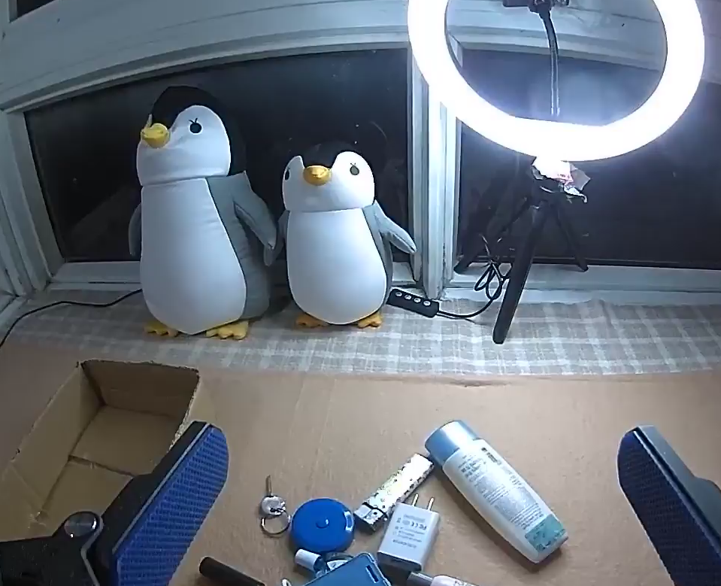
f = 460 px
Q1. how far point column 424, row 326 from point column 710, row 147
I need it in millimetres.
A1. about 472 millimetres

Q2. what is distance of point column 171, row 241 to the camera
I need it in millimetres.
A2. about 512 millimetres

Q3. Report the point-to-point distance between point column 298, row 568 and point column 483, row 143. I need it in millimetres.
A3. about 482 millimetres

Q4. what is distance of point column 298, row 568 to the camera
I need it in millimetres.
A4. about 310 millimetres

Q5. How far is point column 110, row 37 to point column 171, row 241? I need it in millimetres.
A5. about 282 millimetres

